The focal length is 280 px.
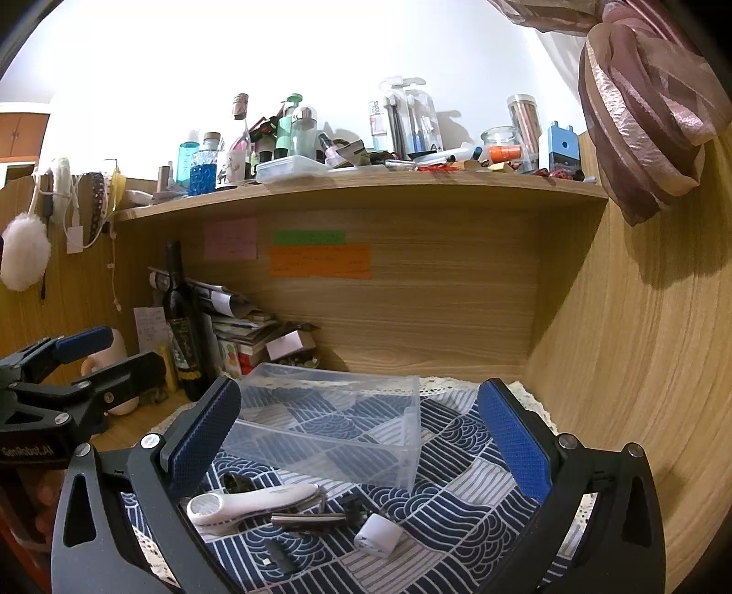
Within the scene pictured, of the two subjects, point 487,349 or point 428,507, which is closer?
point 428,507

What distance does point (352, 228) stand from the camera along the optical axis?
0.498 metres

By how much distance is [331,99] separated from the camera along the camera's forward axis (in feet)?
1.515

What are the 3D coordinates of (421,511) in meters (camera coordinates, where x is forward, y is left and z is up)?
(0.238, -0.067, -0.225)

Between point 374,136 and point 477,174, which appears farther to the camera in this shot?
point 374,136

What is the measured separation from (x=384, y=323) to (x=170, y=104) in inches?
34.07

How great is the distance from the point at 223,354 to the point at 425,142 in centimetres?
52.3

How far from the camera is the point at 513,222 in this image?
0.431 metres

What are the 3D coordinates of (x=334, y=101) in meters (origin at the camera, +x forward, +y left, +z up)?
(0.462, 0.050, 0.404)

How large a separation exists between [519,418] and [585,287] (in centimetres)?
31.7

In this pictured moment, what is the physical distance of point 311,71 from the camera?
1.486 ft

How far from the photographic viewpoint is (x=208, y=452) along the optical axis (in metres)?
0.076

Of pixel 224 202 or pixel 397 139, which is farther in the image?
pixel 397 139

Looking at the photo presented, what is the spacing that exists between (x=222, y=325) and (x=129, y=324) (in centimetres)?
21.2

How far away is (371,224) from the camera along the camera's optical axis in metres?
0.489

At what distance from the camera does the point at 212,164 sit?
0.345 metres

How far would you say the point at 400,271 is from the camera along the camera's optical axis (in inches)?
19.64
